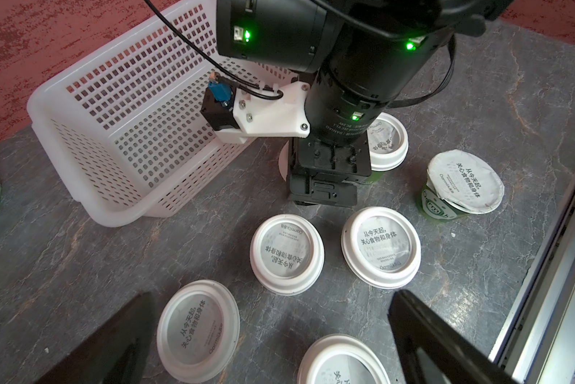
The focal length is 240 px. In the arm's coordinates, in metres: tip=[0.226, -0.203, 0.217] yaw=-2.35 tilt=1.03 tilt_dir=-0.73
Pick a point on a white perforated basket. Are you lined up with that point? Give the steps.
White perforated basket: pixel (134, 148)
Where the gripper would land if lowered vertically: (287, 318)
Error right in the picture ≈ -0.241 m
Error up in the picture ≈ 0.221 m
Picture right, in the arm's axes = (cos(yaw), sin(yaw)) = (cos(-2.35), sin(-2.35)) = (-0.703, -0.711)
Picture up, in the arm's axes = (-sin(yaw), cos(yaw)) = (0.711, -0.703)
Move = error right * picture right + error up * picture up = -0.241 * (-0.703, -0.711) + 0.221 * (0.711, -0.703) = (0.327, 0.016) m
Goal = tip + move = (0.226, -0.203) + (0.327, 0.016) = (0.553, -0.187) m
Distance to move = sqrt(0.327^2 + 0.016^2) = 0.327 m
Lined up (within 0.02 m)? 0.327 >= 0.02, so no
